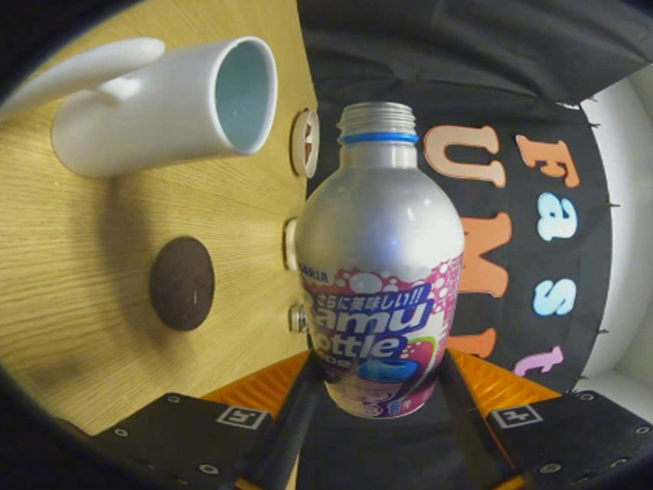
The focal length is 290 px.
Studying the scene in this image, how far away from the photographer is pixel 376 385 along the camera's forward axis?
0.360 feet

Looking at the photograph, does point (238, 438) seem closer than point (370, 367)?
Yes

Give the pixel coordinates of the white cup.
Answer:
(167, 105)

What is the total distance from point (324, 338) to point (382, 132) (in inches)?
3.56

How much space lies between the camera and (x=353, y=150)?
96 mm

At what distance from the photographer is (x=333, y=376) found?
0.12m

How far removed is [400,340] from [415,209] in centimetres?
5.4

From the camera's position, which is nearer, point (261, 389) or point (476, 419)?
point (476, 419)

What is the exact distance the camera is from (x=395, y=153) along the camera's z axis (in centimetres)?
9.2

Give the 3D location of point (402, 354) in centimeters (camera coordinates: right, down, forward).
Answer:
(2.8, 4.9, 10.2)

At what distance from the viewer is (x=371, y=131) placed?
8.9 cm

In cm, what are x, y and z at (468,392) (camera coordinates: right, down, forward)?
(5.2, 6.6, 8.7)

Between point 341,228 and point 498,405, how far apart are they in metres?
0.09

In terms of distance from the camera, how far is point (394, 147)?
0.09m

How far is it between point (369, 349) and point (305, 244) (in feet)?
0.17

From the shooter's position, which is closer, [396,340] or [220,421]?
[220,421]

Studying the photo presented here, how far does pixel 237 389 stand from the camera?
10.0cm

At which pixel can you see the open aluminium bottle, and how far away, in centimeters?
(377, 247), 8.7 centimeters

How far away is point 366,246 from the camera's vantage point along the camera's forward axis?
87 millimetres
